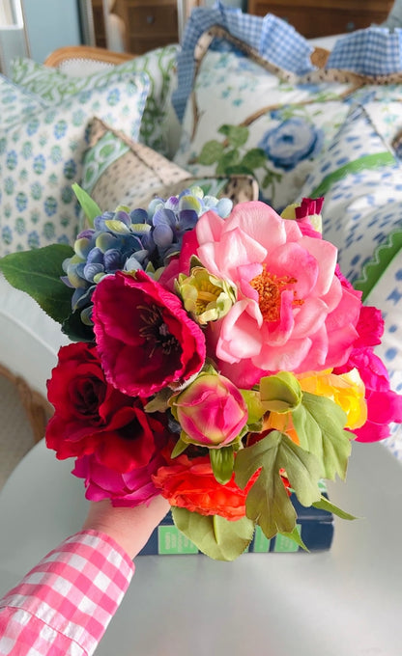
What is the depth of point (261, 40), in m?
1.04
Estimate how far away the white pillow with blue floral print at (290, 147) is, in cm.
97.4
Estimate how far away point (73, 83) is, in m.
1.28
